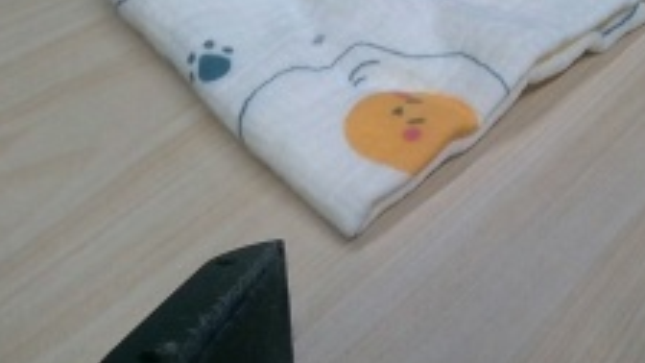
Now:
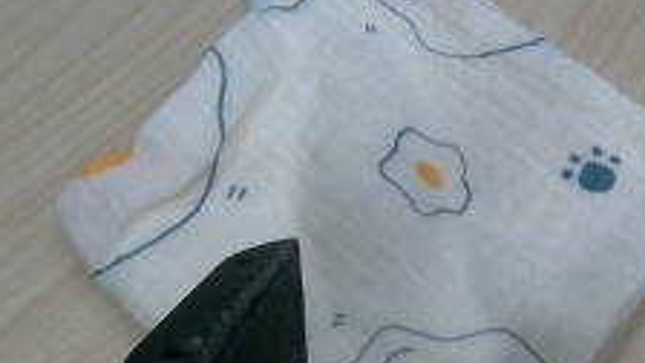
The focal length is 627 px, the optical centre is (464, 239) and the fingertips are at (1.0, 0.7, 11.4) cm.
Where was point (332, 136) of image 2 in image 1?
out of view
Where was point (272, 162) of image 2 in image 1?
out of view
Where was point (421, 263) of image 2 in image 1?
[394, 3]
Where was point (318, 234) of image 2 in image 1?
out of view
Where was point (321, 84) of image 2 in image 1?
out of view
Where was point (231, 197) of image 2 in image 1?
out of view
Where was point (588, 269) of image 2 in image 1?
[535, 18]
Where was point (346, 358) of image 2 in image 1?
[322, 63]
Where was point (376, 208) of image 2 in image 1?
out of view
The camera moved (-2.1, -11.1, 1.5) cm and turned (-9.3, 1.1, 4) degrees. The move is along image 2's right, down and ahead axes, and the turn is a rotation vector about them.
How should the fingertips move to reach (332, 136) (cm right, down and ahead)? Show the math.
In image 1: out of view, so can't triangulate
Estimated depth ≈ 18.6 cm
Right of the camera = (x - centre x) * depth / focal length = (332 - 464) * 18.6 / 627 = -3.9 cm
Down from the camera = (y - centre y) * depth / focal length = (136 - 239) * 18.6 / 627 = -3.1 cm
From the fingertips = (right, down, depth) - fingertips = (-3.9, -3.1, 18.6) - (1.0, 0.7, 11.4) = (-4.9, -3.8, 7.2) cm
Between the fingers? no
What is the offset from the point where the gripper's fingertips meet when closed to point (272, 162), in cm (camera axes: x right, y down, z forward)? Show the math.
In image 1: out of view, so can't triangulate
Estimated depth ≈ 18.2 cm
Right of the camera = (x - centre x) * depth / focal length = (272 - 464) * 18.2 / 627 = -5.6 cm
Down from the camera = (y - centre y) * depth / focal length = (162 - 239) * 18.2 / 627 = -2.2 cm
From the fingertips = (right, down, depth) - fingertips = (-5.6, -2.2, 18.2) - (1.0, 0.7, 11.4) = (-6.6, -2.9, 6.8) cm
Between the fingers? no
